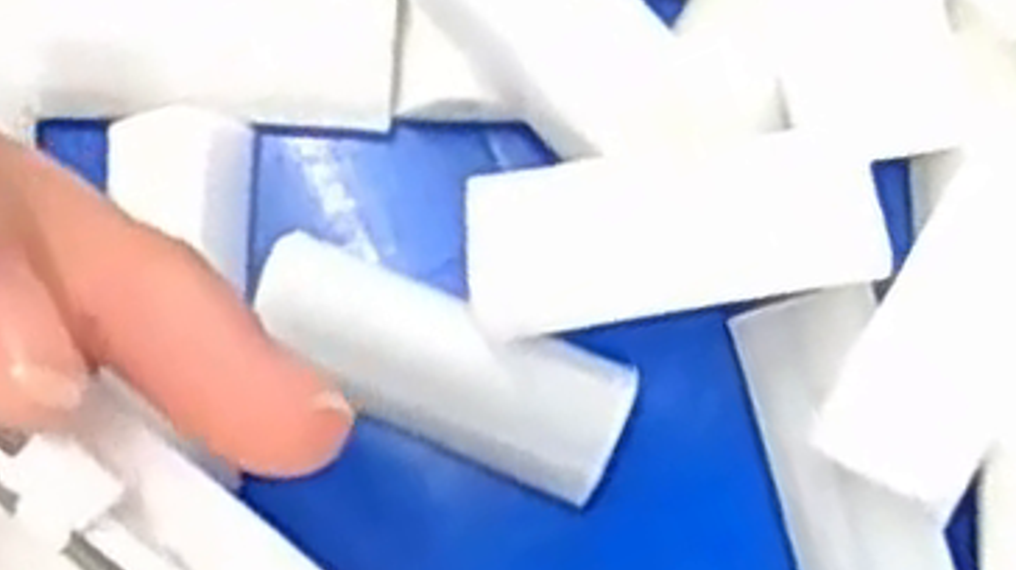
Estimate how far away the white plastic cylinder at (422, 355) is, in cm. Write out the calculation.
Endpoints: (254, 294), (620, 445)
Real size: about 4.7 cm
Size in the image = sqrt((620 - 254)^2 + (445 - 294)^2) = 396 px
Focal length: about 1870 px
Distance from the camera = focal length * real size / size in the image = 1870 * 4.7 / 396 = 22.2 cm
